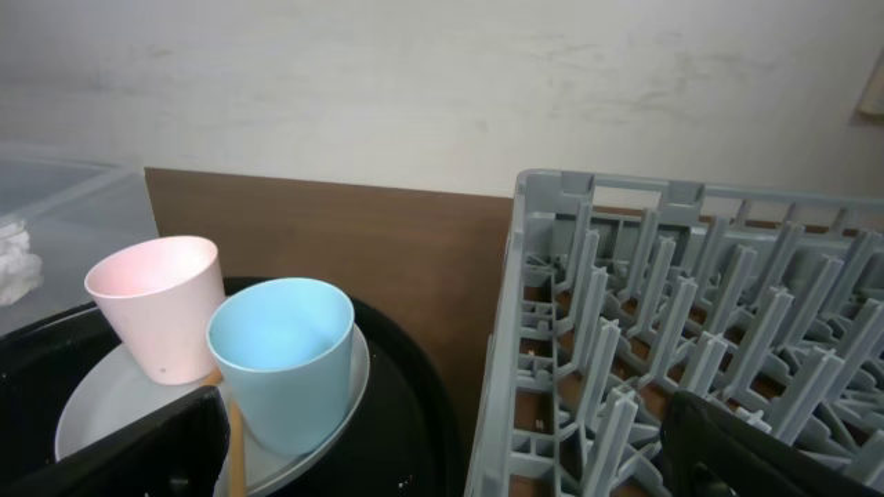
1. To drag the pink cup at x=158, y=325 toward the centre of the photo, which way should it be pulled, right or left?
right
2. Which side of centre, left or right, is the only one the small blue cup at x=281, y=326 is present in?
left
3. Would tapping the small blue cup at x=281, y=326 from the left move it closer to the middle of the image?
yes
